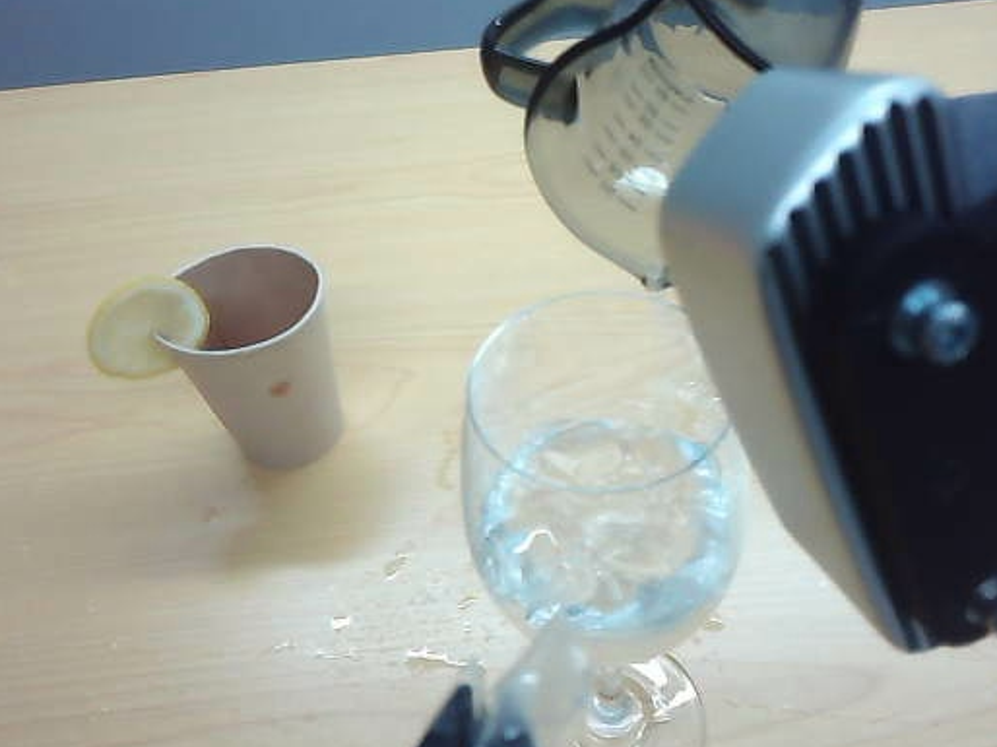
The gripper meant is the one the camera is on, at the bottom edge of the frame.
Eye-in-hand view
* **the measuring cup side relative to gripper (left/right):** Right.
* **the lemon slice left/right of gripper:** Left.
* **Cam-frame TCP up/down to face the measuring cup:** Up.
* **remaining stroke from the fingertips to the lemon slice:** 27.7 centimetres.
